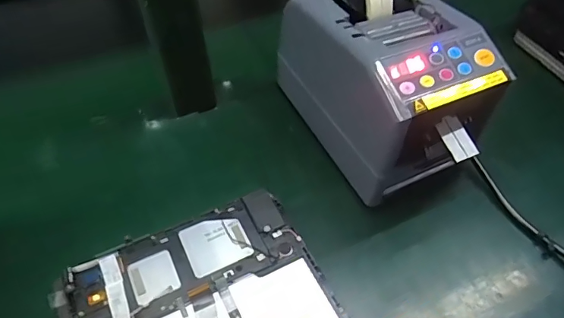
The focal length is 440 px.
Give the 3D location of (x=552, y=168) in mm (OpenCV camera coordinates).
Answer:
(253, 9, 385)

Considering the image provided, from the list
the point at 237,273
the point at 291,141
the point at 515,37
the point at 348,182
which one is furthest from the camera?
the point at 515,37

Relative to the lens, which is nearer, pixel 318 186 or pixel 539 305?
pixel 539 305

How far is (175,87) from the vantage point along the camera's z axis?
0.42 m

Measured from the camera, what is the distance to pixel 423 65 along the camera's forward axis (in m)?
0.30

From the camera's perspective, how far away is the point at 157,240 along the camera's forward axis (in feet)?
1.04

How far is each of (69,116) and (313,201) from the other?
27.0 centimetres

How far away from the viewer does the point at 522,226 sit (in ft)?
1.17

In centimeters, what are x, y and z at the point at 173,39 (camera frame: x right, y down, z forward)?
(-9.2, -10.3, 39.3)

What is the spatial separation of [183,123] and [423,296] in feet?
0.90

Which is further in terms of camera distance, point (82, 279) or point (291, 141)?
point (291, 141)

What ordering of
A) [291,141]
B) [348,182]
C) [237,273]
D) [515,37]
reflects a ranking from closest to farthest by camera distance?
[237,273]
[348,182]
[291,141]
[515,37]

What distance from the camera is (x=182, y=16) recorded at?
38.5 centimetres

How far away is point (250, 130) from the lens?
0.44 m

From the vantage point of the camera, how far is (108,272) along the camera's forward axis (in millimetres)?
301

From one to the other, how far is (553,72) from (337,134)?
0.32 meters

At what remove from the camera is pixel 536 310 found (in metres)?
0.32

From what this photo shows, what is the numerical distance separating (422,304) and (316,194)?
131 millimetres

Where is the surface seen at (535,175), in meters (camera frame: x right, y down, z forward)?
(0.238, 0.015, 0.387)

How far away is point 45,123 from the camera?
0.47 metres

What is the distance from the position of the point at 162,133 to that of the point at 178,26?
0.11 meters

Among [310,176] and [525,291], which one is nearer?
[525,291]

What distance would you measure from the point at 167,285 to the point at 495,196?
0.925ft
